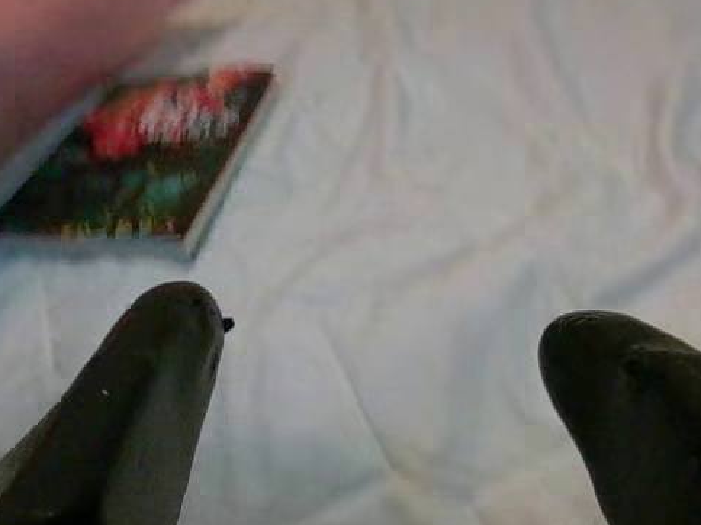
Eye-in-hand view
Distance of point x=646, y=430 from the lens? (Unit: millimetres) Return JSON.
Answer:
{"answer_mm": 74}
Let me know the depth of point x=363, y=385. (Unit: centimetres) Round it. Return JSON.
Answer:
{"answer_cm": 27}
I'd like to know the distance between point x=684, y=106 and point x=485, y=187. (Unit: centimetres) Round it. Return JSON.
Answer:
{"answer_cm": 15}
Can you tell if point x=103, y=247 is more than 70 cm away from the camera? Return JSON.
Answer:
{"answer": false}
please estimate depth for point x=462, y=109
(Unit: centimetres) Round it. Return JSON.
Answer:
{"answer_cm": 41}
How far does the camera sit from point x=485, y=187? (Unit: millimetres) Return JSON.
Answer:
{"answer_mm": 345}
